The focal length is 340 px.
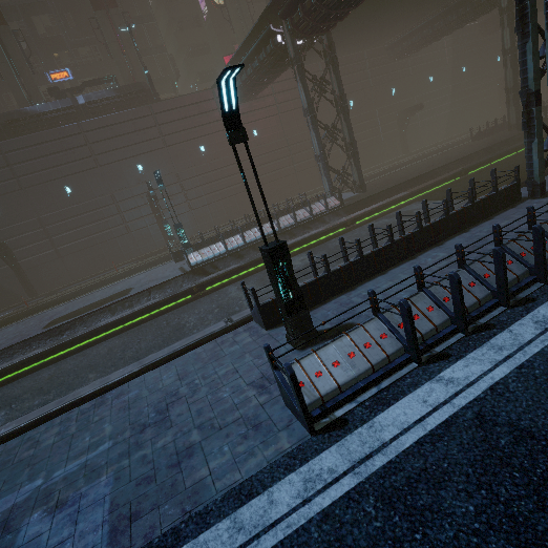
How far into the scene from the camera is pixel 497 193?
11875 mm

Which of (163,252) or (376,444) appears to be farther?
(163,252)

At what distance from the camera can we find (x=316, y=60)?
1366 inches

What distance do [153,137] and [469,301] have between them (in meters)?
30.6

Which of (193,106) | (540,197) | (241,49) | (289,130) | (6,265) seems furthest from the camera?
(289,130)

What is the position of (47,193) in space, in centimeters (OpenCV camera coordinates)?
(-1879, -662, 2805)

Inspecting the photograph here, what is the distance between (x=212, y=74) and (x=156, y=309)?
3910cm

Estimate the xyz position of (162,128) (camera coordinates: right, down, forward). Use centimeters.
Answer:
(-1005, -1301, 3050)

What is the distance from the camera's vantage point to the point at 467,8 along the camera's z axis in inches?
1159

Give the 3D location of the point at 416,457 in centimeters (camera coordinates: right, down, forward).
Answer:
(188, 243, 439)

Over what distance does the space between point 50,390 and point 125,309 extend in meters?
5.71

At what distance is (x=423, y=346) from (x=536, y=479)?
8.67ft

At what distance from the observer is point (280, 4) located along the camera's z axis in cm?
1957

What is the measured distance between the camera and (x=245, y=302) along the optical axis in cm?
1472

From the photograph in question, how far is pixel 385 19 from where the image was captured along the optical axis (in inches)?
1142

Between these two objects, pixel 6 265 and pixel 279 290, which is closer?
pixel 279 290

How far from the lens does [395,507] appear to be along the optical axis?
3882mm

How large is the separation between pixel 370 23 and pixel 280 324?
30697mm

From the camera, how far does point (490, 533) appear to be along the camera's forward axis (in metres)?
3.36

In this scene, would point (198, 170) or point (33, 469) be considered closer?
point (33, 469)

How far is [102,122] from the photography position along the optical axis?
28617mm

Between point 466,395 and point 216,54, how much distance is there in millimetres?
48700

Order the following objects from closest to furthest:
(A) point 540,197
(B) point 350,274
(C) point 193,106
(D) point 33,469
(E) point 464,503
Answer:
1. (E) point 464,503
2. (D) point 33,469
3. (B) point 350,274
4. (A) point 540,197
5. (C) point 193,106
